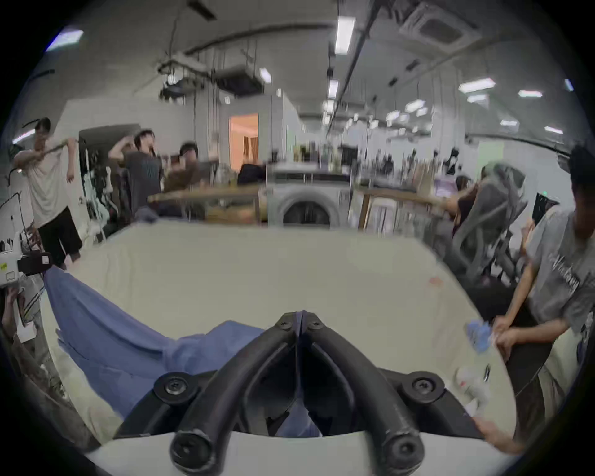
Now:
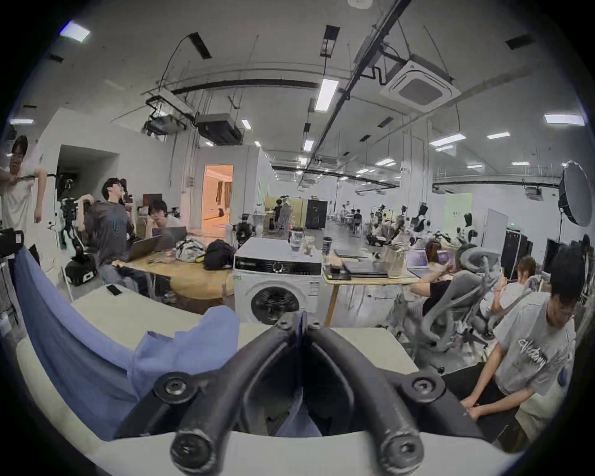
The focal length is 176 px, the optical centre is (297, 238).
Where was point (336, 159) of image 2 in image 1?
[363, 105]
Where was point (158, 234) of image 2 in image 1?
[192, 167]
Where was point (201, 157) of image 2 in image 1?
[224, 112]
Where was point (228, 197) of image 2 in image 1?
[255, 150]
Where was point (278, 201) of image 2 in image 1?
[306, 147]
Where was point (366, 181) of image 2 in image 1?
[397, 128]
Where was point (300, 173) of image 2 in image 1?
[328, 121]
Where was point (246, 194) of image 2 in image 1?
[273, 143]
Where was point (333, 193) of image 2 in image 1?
[364, 142]
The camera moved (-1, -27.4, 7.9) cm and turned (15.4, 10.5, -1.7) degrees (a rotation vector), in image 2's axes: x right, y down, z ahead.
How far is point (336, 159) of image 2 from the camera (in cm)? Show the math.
In image 1: (363, 105)
Lens distortion: too large to triangulate
Depth ≈ 784.2 cm
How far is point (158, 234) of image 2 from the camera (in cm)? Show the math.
In image 1: (192, 167)
Lens distortion: too large to triangulate
Depth ≈ 114.3 cm
